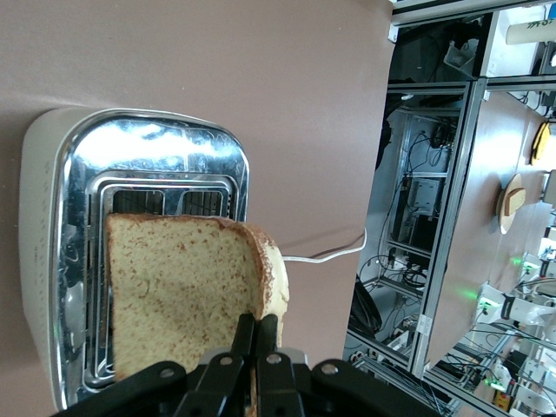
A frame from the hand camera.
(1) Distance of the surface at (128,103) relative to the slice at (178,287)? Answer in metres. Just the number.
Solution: 0.290
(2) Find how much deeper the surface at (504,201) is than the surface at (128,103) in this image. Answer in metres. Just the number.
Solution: 1.158
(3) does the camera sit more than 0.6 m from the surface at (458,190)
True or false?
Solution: true
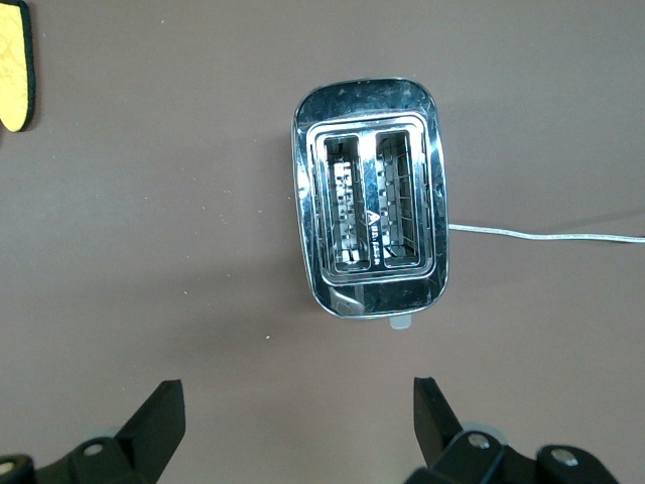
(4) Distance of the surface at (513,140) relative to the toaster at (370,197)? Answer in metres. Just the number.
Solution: 0.295
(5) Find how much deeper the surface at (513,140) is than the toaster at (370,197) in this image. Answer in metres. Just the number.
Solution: 0.160
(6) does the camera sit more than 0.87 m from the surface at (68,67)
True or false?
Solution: false
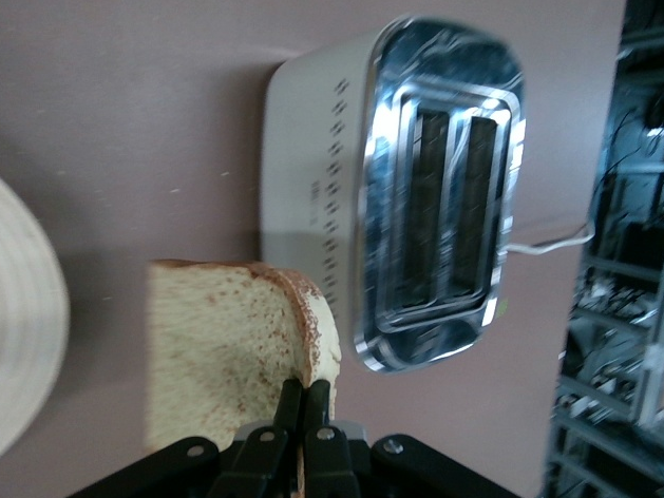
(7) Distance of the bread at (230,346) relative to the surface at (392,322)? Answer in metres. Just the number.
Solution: 0.146
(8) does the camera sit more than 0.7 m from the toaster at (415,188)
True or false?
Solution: false
